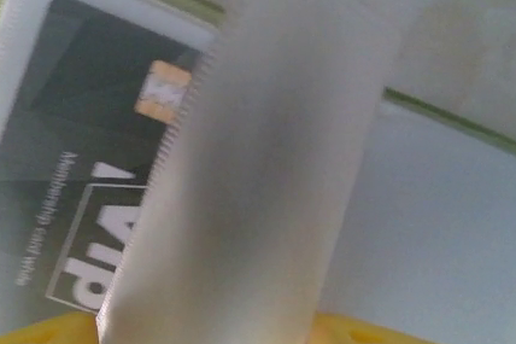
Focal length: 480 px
Input: After the wrist spins the camera 360 degrees about its viewing axis, where does the dark card seen at (46, 213) appear, left or right?
Output: Left
Input: If you sort the dark card seen at (46, 213) and the silvery card seen at (238, 202) by x ascending, which is at index 0, the silvery card seen at (238, 202) or the dark card seen at (46, 213)?
Output: The dark card
